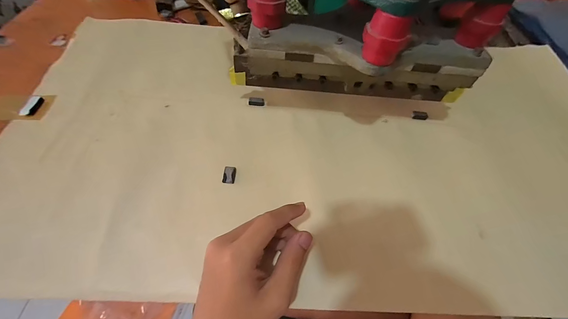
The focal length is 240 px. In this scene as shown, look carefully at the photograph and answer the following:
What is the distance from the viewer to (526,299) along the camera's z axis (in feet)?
0.83

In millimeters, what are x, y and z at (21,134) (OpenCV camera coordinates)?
(-350, -33, 326)

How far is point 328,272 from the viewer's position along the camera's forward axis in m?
0.26

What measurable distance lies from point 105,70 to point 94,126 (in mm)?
129

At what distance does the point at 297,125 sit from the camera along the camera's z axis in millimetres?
367

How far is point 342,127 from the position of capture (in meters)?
0.37

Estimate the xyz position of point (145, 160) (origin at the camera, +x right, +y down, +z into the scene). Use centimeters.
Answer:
(-17.9, 0.1, 31.6)

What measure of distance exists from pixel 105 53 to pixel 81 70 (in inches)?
2.13

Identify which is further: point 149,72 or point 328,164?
point 149,72

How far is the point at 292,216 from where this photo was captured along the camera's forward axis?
22.3 centimetres

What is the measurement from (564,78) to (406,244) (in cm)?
47.9

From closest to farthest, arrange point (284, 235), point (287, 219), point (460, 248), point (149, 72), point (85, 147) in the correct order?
1. point (287, 219)
2. point (284, 235)
3. point (460, 248)
4. point (85, 147)
5. point (149, 72)

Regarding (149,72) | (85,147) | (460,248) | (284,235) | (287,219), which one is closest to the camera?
(287,219)

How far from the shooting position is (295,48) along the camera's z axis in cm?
26.4

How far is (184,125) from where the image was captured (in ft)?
1.14

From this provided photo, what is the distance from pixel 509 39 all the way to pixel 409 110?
1.329ft

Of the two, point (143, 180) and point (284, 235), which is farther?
point (143, 180)

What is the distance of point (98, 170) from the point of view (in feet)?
0.99

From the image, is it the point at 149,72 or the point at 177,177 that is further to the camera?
the point at 149,72

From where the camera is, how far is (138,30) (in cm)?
48.1

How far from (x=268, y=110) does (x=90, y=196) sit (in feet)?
0.83

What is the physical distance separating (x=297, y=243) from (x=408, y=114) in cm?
29.7

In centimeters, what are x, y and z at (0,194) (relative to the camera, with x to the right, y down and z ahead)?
(-30.8, 3.8, 26.6)
